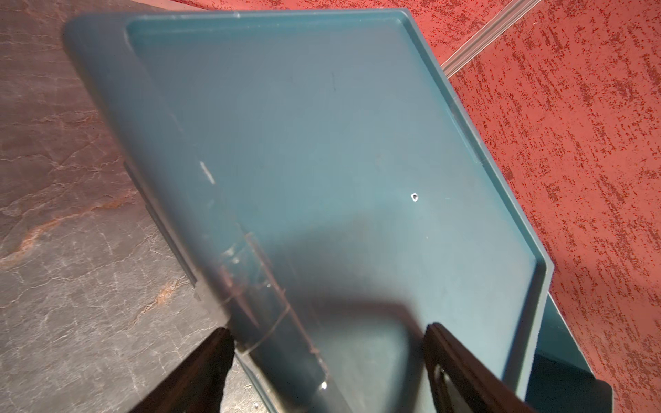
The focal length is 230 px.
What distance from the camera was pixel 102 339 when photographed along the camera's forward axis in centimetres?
20.1

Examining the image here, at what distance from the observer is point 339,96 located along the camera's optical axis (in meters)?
0.11

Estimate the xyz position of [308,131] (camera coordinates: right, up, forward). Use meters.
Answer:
(-0.008, 0.028, 0.094)

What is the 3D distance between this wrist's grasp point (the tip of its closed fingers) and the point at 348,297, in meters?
0.03

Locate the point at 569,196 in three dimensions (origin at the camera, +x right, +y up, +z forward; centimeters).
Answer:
(56.5, 2.1, 54.0)

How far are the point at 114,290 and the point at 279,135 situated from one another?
0.24 meters

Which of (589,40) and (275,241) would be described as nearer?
(275,241)

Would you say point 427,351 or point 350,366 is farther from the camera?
point 427,351

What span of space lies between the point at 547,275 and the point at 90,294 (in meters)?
0.36

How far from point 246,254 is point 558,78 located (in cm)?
76.8

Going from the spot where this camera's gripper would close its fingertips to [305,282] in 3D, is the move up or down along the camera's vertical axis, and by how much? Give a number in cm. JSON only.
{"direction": "up", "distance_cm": 2.8}

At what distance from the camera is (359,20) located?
134mm

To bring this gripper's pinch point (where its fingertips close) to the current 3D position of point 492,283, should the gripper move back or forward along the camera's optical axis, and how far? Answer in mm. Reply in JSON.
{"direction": "forward", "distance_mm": 33}

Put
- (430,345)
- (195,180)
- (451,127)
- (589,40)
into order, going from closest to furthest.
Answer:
(195,180) → (430,345) → (451,127) → (589,40)

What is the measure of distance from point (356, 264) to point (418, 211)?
0.156ft

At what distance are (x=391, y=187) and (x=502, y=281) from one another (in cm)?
9.0

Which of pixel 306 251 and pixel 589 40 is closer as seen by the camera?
pixel 306 251

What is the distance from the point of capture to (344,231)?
0.09 meters

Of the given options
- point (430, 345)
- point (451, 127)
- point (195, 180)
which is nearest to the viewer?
point (195, 180)

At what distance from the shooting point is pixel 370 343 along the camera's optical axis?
0.08 meters

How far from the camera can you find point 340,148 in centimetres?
10.0

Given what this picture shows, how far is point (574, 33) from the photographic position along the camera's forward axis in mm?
492

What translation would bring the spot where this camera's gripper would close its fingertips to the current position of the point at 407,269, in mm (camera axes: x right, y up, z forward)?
(34, 25, 4)

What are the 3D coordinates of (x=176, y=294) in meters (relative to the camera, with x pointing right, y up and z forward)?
(-0.153, -0.084, 0.234)

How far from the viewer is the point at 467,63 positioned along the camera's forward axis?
66.6cm

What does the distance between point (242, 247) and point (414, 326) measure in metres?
0.07

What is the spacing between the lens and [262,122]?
84 millimetres
